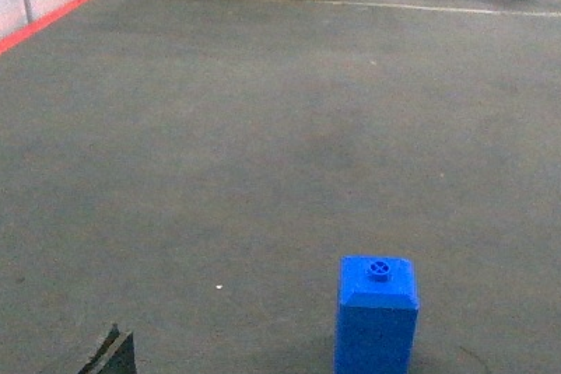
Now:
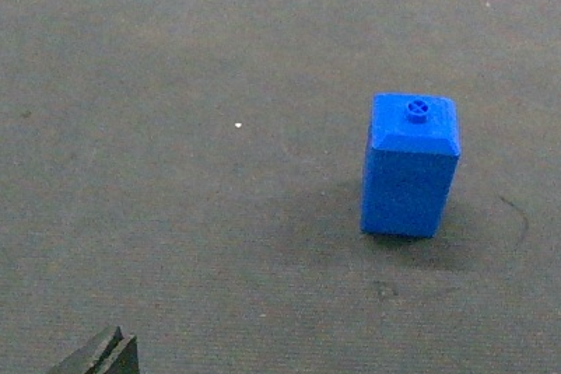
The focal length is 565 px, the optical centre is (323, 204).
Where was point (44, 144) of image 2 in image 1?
[35, 308]
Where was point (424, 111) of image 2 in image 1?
[385, 271]
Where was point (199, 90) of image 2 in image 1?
[183, 255]
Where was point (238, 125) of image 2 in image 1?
[219, 287]
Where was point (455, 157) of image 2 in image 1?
[415, 311]
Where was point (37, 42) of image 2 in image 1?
[35, 214]
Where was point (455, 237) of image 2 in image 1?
out of view
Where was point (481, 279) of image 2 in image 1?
out of view
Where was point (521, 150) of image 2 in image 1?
[478, 304]
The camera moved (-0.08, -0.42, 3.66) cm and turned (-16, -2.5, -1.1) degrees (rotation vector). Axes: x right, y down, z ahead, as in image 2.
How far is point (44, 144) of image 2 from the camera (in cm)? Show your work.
In image 1: (35, 308)
Lens distortion: small
With the camera's turn undone = (35, 308) rotated by (16, 2.5, 1.1) degrees = (68, 143)
Parallax in x = 68 - 44 = 24 px
Pixels from centre = 68 - 323 = -255 px
Depth = (focal length * move right - pixels from centre * move ahead) / parallax = (565 * (-0.08) - (-255) * 3.66) / 24 = (-45.2 - (-933.3)) / 24 = 888.1 / 24 = 37.0 cm
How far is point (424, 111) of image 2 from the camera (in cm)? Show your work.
In image 1: (385, 271)
Lens distortion: small
With the camera's turn undone = (385, 271) rotated by (16, 2.5, 1.1) degrees = (411, 113)
Parallax in x = 411 - 424 = -13 px
Pixels from centre = 411 - 323 = 88 px
Depth = (focal length * move right - pixels from centre * move ahead) / parallax = (565 * (-0.08) - 88 * 3.66) / (-13) = (-45.2 - 322.08) / (-13) = -367.28 / (-13) = 28.3 cm
